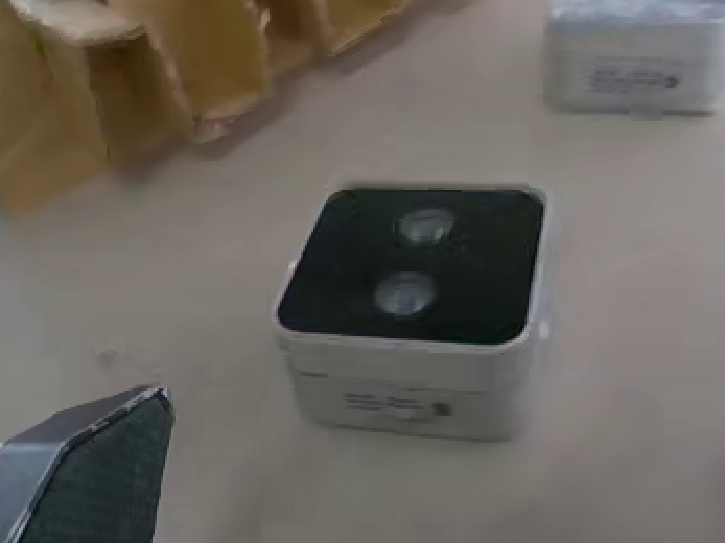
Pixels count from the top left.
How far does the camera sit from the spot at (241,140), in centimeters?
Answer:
Its depth is about 20.6 centimeters.
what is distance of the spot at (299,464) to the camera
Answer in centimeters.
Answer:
12.7 centimeters from the camera.
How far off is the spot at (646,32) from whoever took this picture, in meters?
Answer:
Roughly 0.188 meters.
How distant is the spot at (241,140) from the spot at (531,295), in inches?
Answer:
Straight line: 4.2 inches.
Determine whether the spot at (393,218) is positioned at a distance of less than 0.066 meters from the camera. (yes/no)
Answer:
No
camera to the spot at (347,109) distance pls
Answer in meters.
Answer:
Somewhere near 0.210 meters.
